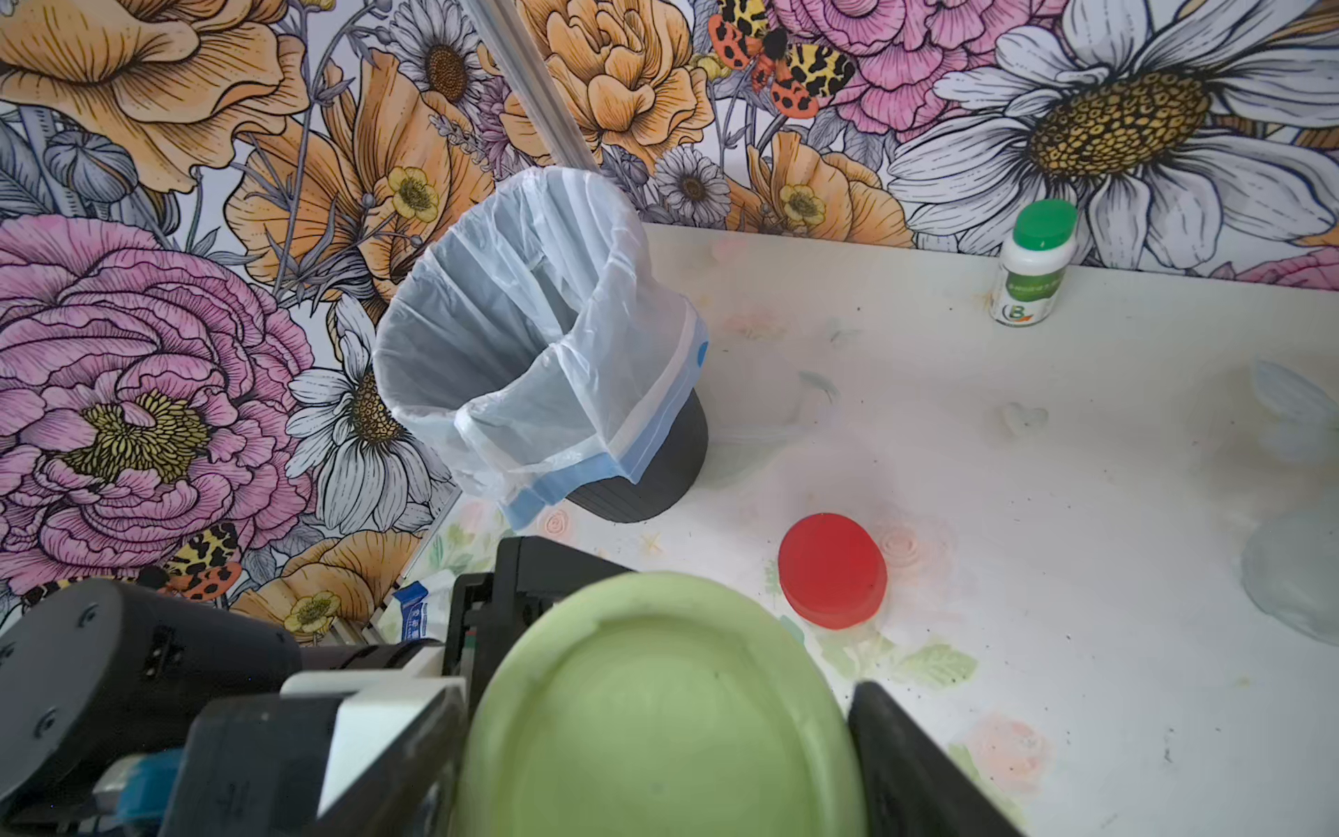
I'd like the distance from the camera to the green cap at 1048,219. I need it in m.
It's roughly 0.383 meters from the lens.
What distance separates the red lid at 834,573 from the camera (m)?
The camera is 0.313 meters from the red lid at 834,573.
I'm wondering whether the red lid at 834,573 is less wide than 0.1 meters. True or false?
True
